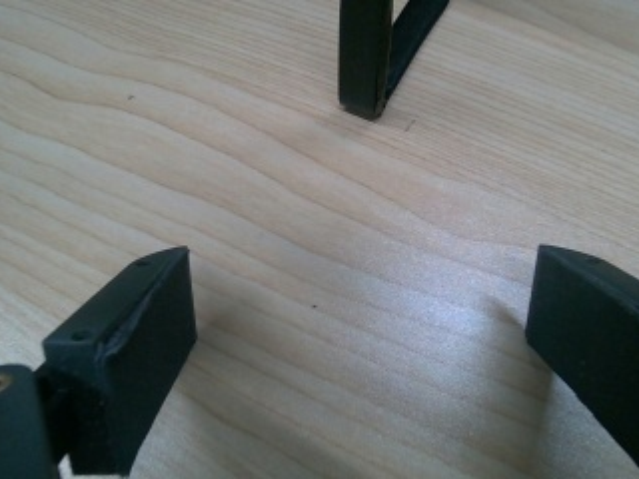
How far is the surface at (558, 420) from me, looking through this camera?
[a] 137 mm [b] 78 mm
[b] 78 mm
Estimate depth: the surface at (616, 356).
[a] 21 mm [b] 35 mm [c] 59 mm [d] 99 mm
[c] 59 mm
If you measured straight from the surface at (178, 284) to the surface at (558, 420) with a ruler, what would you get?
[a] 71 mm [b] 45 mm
[a] 71 mm
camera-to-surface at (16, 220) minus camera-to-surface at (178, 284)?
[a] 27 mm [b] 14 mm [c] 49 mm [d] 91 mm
[a] 27 mm
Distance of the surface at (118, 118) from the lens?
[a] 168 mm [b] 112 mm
[b] 112 mm
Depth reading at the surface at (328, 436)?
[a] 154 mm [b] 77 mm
[b] 77 mm
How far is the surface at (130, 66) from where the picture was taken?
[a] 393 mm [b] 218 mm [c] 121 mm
[c] 121 mm
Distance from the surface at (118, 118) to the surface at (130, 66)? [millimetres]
20 mm
